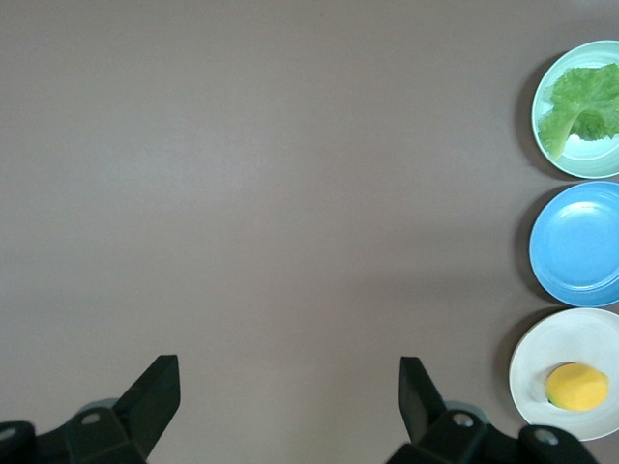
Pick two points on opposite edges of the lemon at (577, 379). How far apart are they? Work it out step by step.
Physical span ≈ 7.2 cm
Opposite edges: (577, 362), (577, 411)
Apparent span = 411 − 362 = 49 px
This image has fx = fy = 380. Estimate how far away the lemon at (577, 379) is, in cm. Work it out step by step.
Depth = focal length × physical span / apparent span = 380 × 7.2 / 49 = 55.8 cm
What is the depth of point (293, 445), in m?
0.64
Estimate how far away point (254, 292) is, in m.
0.61
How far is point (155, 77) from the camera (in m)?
0.58
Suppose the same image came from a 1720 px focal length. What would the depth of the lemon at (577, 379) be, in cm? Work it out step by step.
Depth = focal length × physical span / apparent span = 1720 × 7.2 / 49 = 252.7 cm
